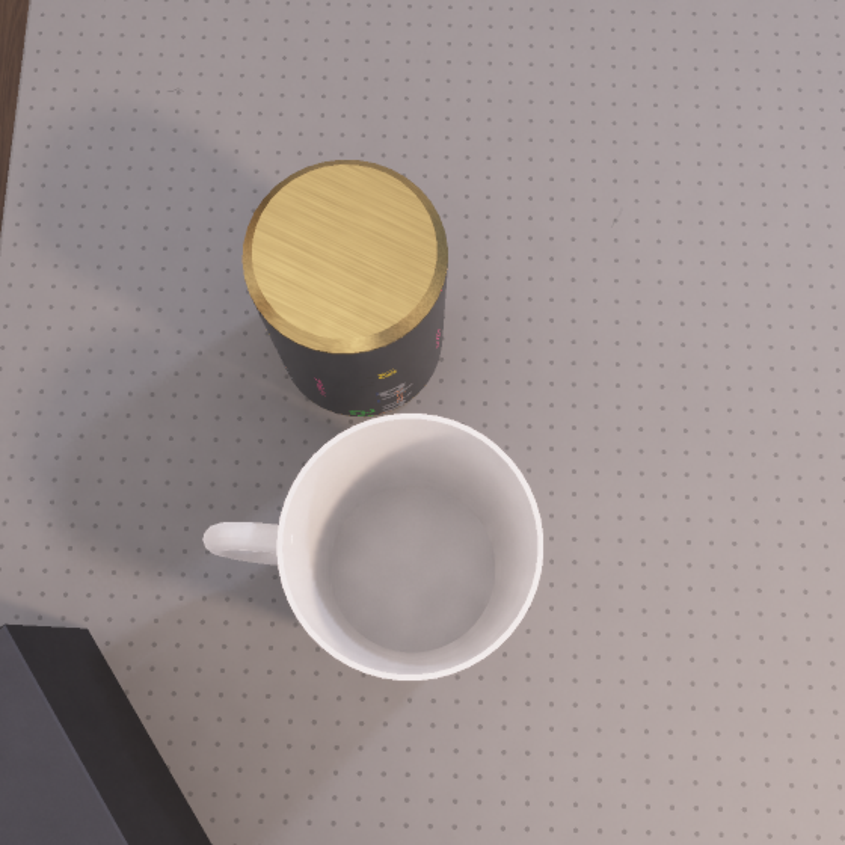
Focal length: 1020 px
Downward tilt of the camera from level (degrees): 78
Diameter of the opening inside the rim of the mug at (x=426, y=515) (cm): 8.4
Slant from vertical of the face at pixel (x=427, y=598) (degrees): 90
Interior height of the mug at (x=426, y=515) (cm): 10.8
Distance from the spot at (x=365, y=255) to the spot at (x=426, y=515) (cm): 13.3
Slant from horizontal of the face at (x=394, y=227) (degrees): 0
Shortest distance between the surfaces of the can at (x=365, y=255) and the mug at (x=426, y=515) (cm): 2.6
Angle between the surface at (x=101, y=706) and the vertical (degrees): 0
